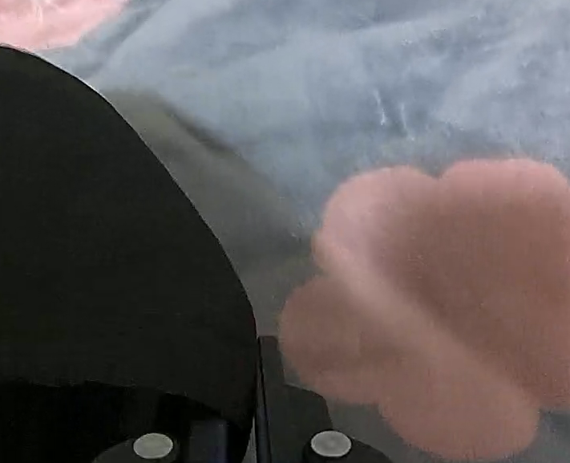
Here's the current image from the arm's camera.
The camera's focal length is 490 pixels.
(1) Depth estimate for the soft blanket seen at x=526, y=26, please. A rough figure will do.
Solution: I'd estimate 238 mm.
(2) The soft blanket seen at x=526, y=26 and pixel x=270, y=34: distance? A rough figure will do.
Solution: Around 155 mm, point to point.
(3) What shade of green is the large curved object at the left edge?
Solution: It's black, not green.
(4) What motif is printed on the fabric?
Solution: Flower
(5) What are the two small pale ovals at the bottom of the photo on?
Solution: They are on the dark parts of the gripper.
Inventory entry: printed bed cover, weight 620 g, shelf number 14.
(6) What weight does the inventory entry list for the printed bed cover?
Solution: The listed weight is 620 g.
